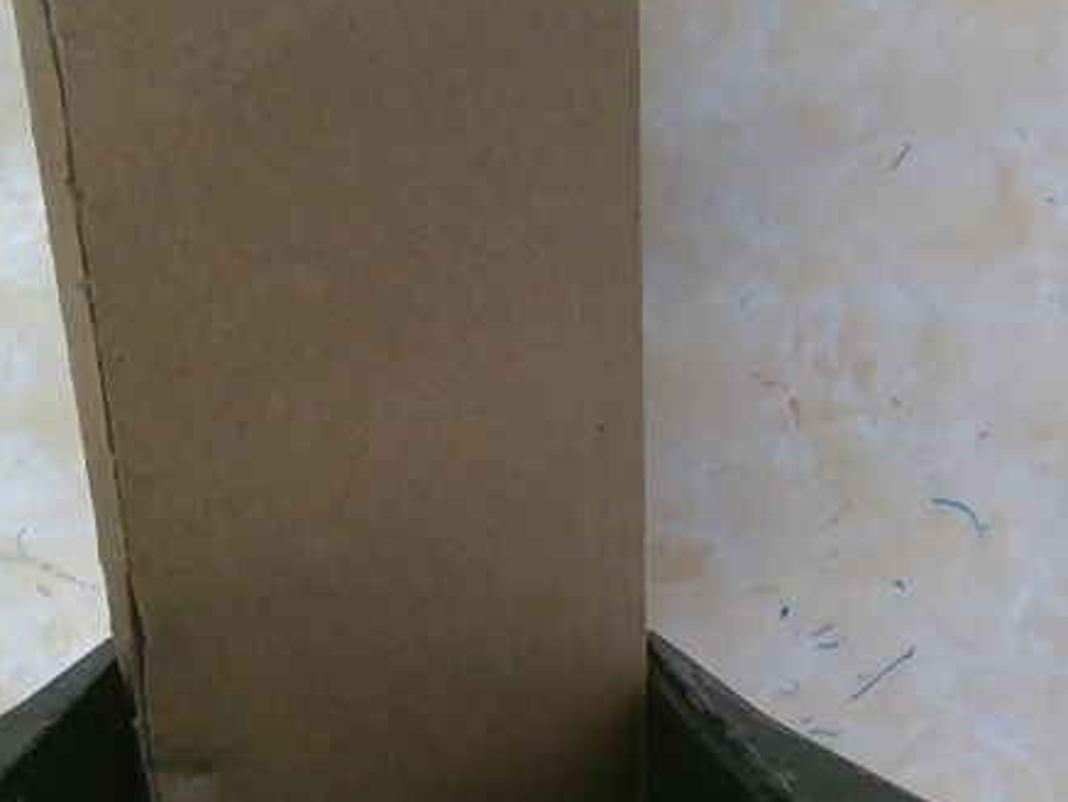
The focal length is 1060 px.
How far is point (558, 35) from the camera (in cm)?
10.4
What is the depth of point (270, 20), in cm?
9.9
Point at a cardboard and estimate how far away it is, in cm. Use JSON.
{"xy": [331, 84], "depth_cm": 10.1}
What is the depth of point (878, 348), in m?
0.297
